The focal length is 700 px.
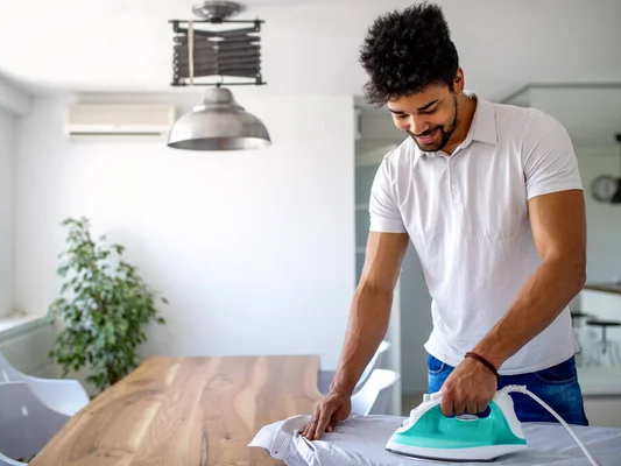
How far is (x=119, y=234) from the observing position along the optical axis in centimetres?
510

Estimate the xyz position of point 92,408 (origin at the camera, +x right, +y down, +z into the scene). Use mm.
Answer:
(-824, 663, 2655)

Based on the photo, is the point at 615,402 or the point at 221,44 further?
the point at 615,402

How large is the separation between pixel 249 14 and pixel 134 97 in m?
2.02

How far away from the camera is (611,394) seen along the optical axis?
4466 mm

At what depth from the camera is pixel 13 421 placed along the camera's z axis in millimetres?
2883

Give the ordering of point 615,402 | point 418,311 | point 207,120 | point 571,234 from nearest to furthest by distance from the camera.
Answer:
point 571,234 < point 207,120 < point 615,402 < point 418,311

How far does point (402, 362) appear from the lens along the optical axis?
6.32 metres

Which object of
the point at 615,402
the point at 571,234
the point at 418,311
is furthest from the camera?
the point at 418,311

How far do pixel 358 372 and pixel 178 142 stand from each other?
1466mm

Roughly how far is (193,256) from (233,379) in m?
1.95

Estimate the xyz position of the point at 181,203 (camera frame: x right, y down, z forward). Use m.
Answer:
(-0.94, -0.22, 5.11)

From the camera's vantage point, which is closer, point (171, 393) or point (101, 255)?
point (171, 393)

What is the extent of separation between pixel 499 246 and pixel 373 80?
19.6 inches

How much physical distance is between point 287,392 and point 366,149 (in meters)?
3.53

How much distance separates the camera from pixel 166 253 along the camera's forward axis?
5.11 metres

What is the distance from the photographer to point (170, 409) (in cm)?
266

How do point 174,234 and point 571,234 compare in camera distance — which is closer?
point 571,234

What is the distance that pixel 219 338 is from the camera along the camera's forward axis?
5161 mm

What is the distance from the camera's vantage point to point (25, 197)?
16.7 ft

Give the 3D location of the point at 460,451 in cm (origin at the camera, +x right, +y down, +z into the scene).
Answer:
(28, 40, 131)

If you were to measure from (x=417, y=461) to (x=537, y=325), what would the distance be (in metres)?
0.37

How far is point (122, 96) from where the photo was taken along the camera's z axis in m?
5.11
